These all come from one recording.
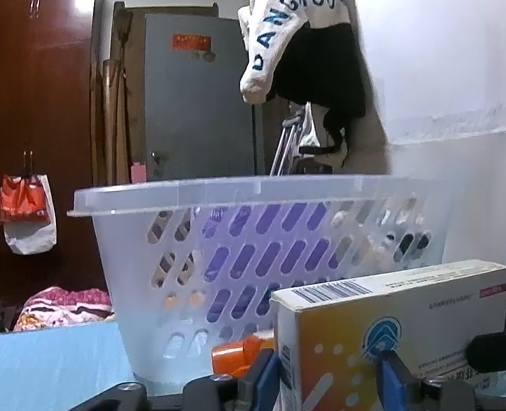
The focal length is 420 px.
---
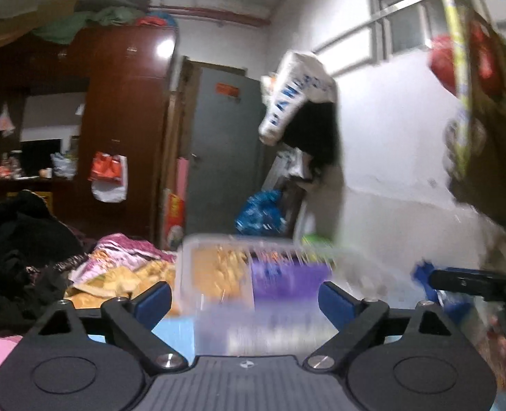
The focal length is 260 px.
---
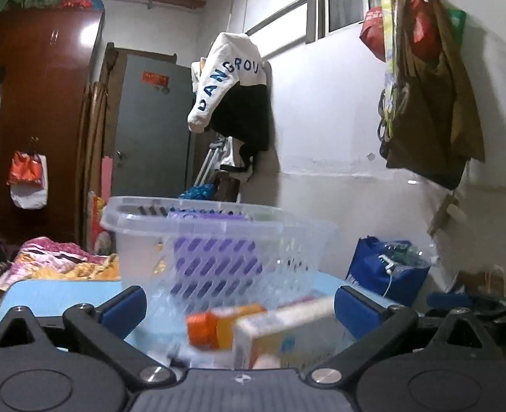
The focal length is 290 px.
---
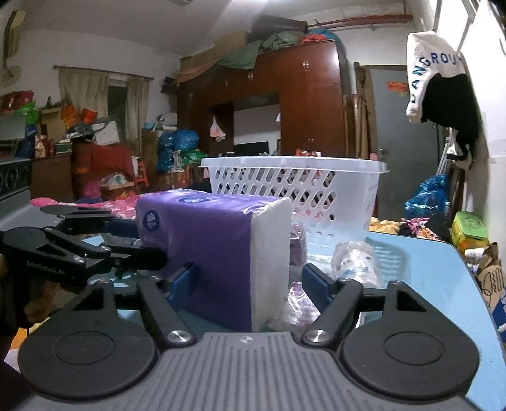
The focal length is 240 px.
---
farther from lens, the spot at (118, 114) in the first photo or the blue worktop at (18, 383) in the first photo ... the spot at (118, 114) in the first photo
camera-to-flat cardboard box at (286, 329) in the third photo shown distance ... 0.2 m
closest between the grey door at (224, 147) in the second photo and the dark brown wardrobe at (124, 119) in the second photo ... the dark brown wardrobe
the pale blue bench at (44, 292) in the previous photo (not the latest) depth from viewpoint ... 0.3 m
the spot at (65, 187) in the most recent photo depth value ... 2.3 m
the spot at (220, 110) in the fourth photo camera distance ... 3.4 m
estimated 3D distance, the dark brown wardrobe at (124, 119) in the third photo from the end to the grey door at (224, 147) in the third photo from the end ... 1.1 m
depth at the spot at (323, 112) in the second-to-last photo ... 1.2 m
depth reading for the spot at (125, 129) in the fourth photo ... 3.3 m
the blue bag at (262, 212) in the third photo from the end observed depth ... 1.7 m
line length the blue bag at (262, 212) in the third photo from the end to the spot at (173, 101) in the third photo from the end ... 1.7 m
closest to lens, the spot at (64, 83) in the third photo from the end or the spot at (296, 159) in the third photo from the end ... the spot at (296, 159) in the third photo from the end
